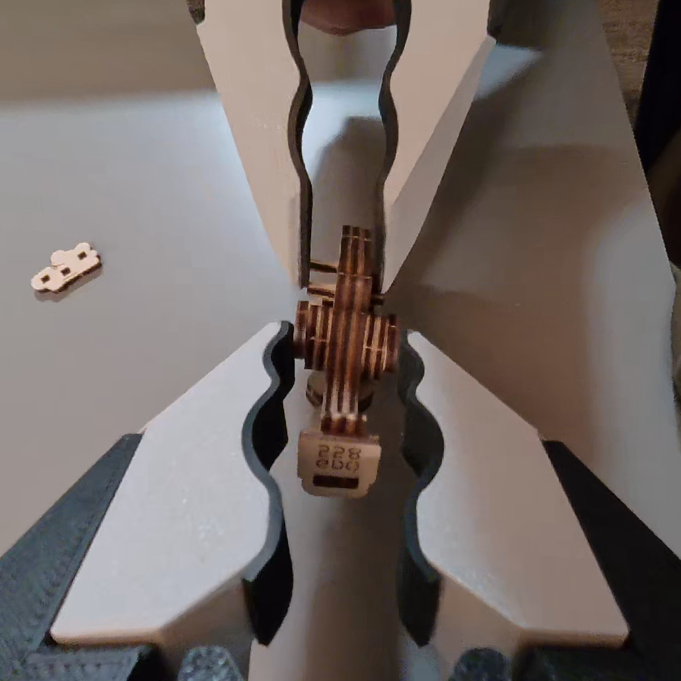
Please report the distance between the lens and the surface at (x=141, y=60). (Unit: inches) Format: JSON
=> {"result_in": 10.9}
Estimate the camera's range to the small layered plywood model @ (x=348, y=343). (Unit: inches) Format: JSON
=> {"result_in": 5.4}
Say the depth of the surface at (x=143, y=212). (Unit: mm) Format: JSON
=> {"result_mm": 230}
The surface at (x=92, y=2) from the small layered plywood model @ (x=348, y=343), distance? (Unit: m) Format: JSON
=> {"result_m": 0.274}
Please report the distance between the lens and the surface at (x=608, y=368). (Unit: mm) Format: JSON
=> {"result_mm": 182}
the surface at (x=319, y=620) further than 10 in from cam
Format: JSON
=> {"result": false}
